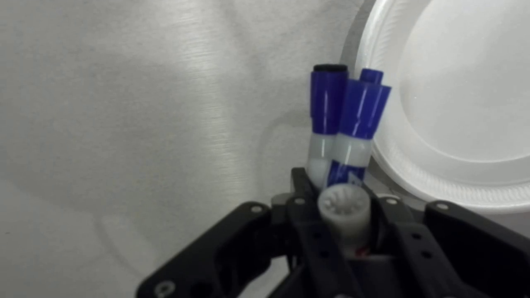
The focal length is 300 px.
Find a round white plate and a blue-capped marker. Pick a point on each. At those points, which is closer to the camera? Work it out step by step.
Round white plate: pixel (448, 46), depth ~ 21.6 cm
Blue-capped marker: pixel (330, 73), depth ~ 13.9 cm
Depths: 13.9 < 21.6
Closer: blue-capped marker
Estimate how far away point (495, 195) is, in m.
0.243
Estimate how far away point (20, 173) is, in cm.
30.6
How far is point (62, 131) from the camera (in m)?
0.280
